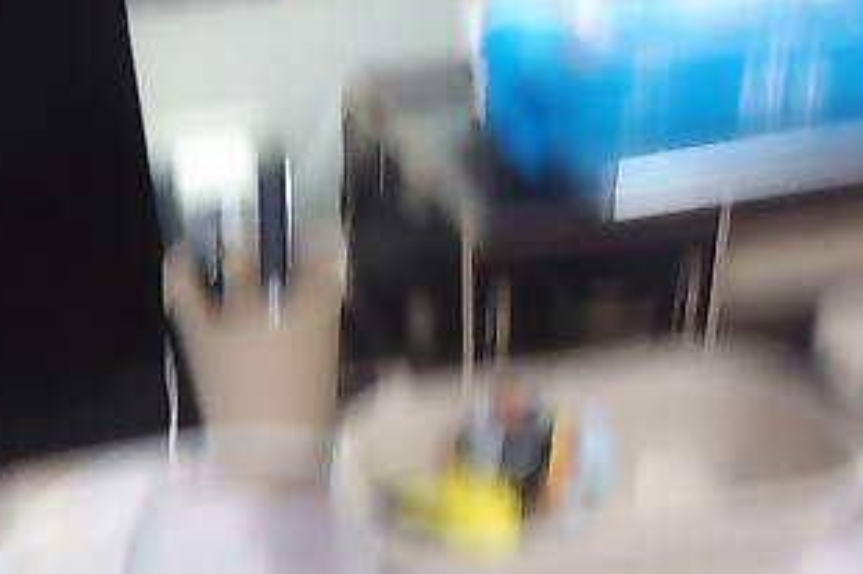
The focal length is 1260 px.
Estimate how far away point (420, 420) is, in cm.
49.4
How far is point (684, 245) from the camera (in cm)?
50.3
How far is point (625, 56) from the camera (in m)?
0.495
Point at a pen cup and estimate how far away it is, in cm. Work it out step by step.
Pixel: (265, 372)
Edges: (253, 264), (253, 478)
Size in the image = 478 - 264 = 214 px
Real size ≈ 9.1 cm
Depth = focal length · real size / size in the image = 1260 · 9.1 / 214 = 53.6 cm
